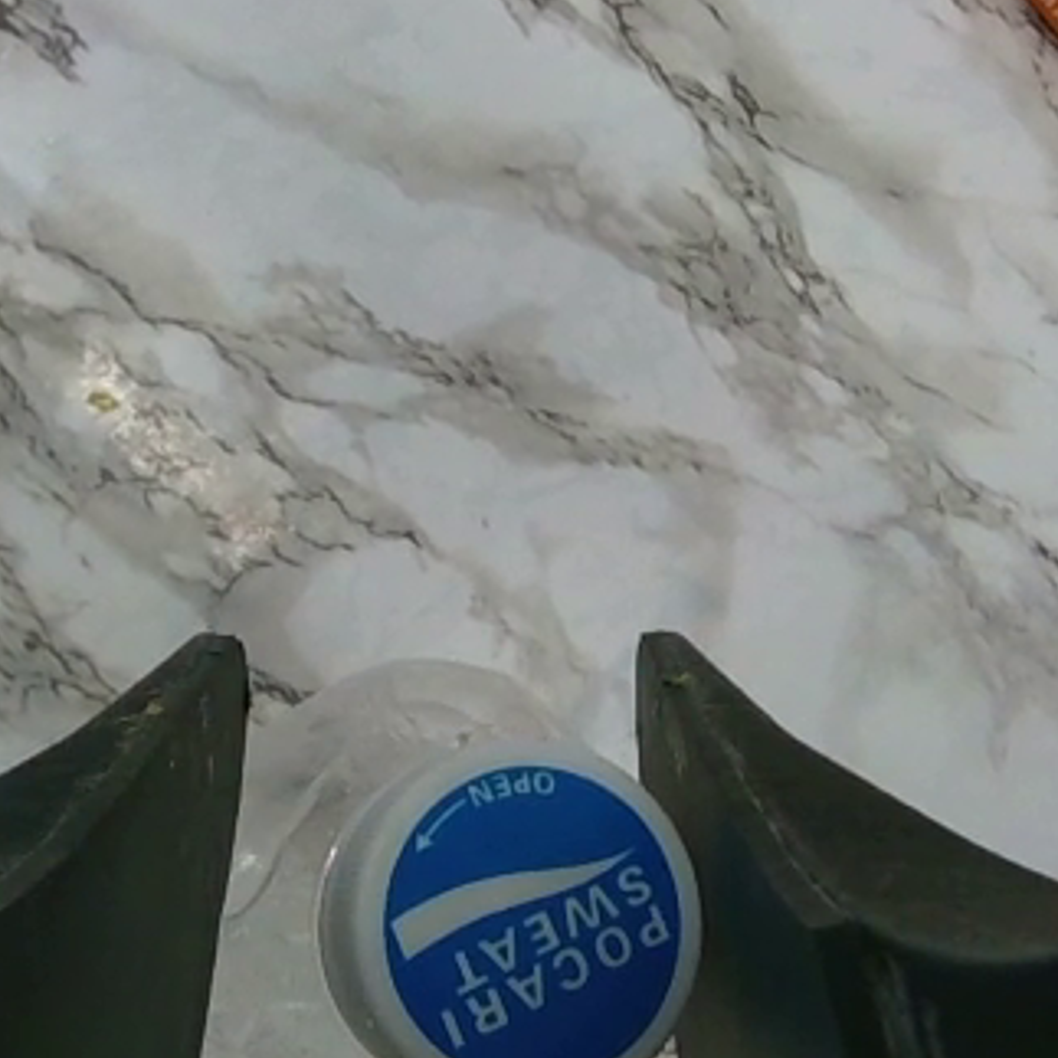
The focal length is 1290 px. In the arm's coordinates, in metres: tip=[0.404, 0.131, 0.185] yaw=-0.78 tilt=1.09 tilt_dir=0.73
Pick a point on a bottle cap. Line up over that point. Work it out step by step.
Bottle cap: pixel (506, 899)
Going straight down, the gripper lands at: (386, 726)
Gap right in the picture ≈ 0.002 m
Gap up in the picture ≈ -0.022 m
Picture right, in the arm's axes = (cos(yaw), sin(yaw)) = (cos(-0.78), sin(-0.78)) = (0.711, -0.703)
Picture up, in the arm's axes = (-sin(yaw), cos(yaw)) = (0.703, 0.711)
Move = gap right × picture right + gap up × picture up = 0.002 × (0.711, -0.703) + (-0.022) × (0.703, 0.711) = (-0.014, -0.017) m
Goal = tip + move = (0.404, 0.131) + (-0.014, -0.017) = (0.390, 0.114) m
Length of the move = √((-0.014)² + (-0.017)²) = 0.022 m
Lined up to begin with (within 0.02 m)? 0.022 ≥ 0.02, so no
